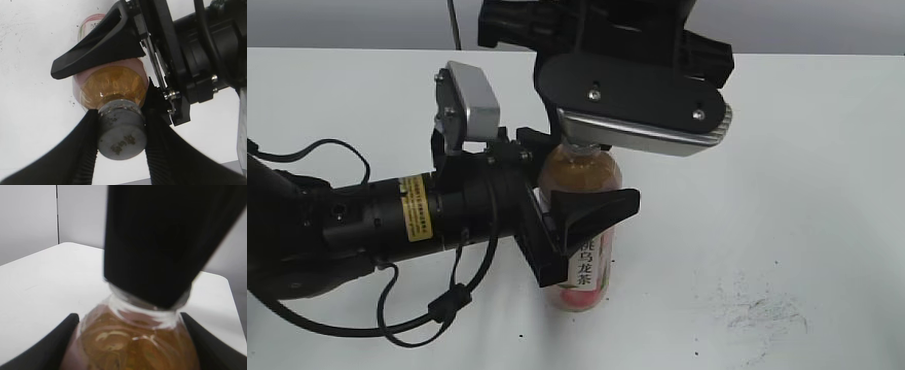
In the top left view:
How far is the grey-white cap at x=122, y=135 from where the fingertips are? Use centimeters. 2.2 cm
